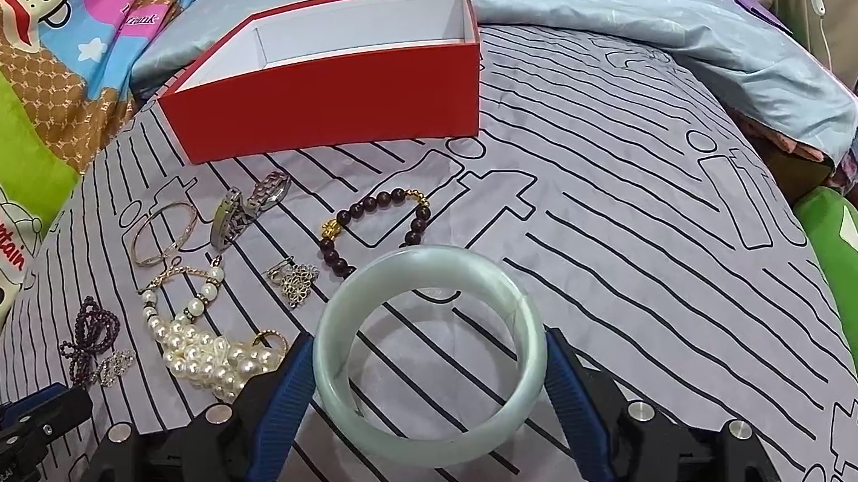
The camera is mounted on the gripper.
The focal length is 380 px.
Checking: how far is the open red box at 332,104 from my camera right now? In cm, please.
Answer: 21.5
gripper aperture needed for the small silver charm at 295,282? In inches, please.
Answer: 0.8
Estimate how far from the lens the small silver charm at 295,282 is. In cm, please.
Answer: 17.9
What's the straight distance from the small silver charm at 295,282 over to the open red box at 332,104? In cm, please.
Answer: 11.2
